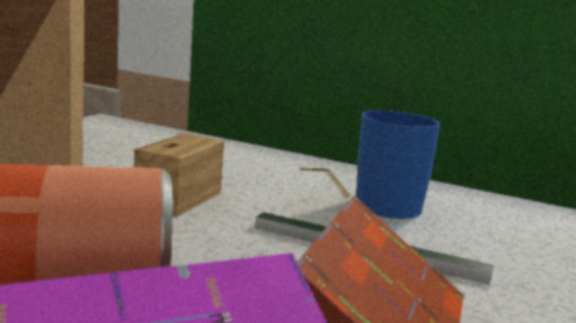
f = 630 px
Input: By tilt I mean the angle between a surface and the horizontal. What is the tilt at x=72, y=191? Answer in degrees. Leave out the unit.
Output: 29
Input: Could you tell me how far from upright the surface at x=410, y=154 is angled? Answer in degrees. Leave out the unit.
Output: 1
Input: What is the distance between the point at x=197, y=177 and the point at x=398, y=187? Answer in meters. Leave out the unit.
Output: 0.156
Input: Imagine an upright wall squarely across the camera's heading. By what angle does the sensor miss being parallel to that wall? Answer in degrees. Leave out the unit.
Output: 15
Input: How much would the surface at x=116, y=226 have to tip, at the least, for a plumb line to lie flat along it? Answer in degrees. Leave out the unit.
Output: 33
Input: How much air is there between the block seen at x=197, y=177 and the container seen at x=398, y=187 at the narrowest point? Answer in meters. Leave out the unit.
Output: 0.110
